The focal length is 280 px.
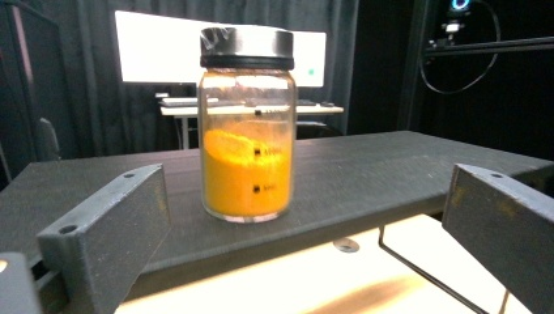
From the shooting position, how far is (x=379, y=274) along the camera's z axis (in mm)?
442

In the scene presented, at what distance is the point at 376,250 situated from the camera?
1.654ft

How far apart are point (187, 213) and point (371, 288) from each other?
321mm

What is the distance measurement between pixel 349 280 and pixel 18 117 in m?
1.414

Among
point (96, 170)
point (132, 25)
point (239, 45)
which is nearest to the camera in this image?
point (239, 45)

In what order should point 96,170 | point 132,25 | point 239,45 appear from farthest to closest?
point 132,25 > point 96,170 > point 239,45

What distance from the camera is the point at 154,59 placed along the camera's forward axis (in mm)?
1686

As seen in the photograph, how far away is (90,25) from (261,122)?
2.031 meters

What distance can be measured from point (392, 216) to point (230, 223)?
0.130 meters

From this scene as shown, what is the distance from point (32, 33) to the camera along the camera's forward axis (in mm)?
1238

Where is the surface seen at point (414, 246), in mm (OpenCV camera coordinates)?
(252, 164, 518)

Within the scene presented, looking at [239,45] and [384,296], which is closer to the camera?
[239,45]

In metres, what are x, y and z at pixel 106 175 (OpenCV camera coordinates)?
(-0.169, 0.018, 0.280)

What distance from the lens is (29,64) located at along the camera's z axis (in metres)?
1.182

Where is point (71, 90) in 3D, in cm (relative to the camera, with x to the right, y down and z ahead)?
(-126.3, -40.7, 172.4)

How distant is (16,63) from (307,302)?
4.732 ft

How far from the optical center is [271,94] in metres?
0.188

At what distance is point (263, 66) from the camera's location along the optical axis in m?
0.186

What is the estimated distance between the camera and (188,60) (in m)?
1.773

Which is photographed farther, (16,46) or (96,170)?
(16,46)

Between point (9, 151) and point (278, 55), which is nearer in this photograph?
point (278, 55)

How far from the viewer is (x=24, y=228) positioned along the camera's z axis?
0.181 m

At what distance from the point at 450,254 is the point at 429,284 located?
0.110 metres
